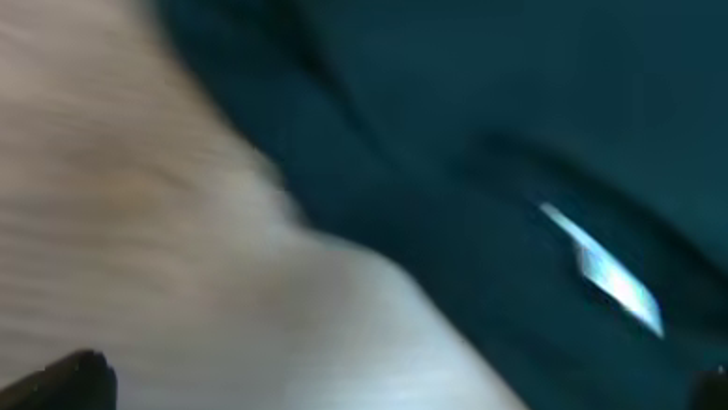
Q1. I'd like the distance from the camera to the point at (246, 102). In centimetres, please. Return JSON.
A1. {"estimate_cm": 22.6}

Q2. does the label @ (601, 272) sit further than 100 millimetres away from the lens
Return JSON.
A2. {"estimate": true}

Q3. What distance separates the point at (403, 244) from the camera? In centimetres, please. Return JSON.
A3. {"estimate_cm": 23.5}

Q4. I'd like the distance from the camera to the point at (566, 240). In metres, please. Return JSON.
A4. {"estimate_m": 0.242}

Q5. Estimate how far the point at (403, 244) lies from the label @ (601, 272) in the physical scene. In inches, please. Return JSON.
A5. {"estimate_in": 3.3}

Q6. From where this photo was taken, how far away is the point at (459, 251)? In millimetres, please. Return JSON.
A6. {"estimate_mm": 238}

